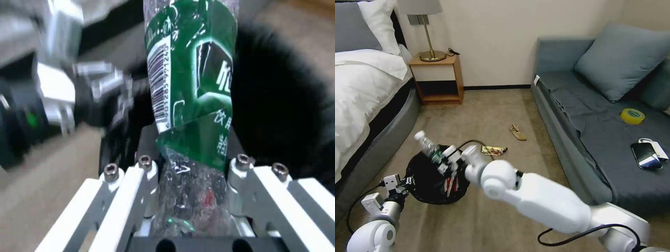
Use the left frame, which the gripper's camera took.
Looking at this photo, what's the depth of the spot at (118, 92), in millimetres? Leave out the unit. 220
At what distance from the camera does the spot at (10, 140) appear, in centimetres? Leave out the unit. 15.6
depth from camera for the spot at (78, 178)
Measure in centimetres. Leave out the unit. 56.2
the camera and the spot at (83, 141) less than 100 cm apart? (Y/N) Y
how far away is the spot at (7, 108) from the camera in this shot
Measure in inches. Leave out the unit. 6.0
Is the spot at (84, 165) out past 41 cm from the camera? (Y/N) Y
